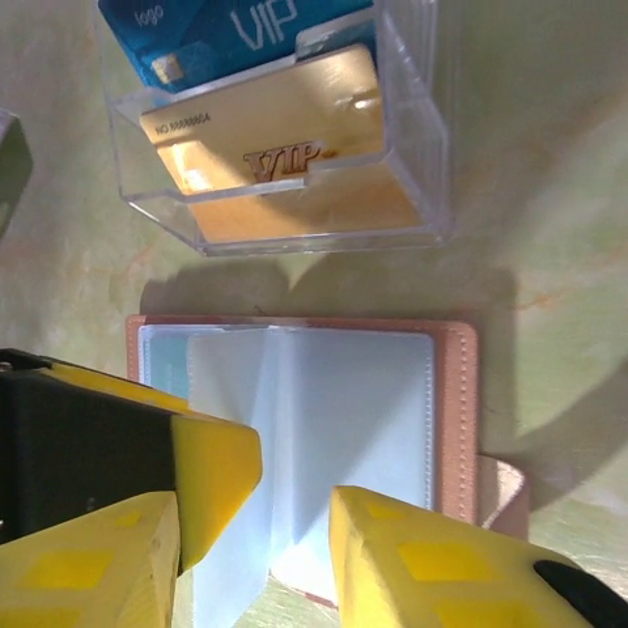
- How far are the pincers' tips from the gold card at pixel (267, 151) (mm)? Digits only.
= 113
